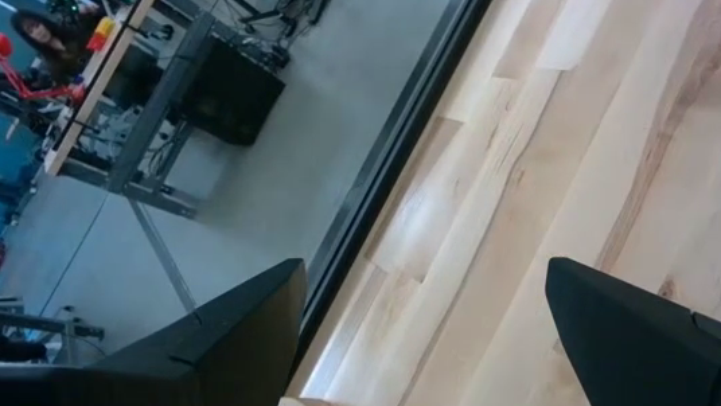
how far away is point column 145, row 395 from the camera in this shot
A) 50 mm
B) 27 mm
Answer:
A) 50 mm
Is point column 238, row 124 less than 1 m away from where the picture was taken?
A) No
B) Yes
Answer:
A) No
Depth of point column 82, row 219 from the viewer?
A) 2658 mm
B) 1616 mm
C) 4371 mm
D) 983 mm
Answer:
C) 4371 mm
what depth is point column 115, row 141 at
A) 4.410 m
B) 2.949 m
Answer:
B) 2.949 m
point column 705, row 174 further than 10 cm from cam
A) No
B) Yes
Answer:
B) Yes
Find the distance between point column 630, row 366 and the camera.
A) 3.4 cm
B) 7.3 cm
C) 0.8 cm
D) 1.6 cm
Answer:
B) 7.3 cm
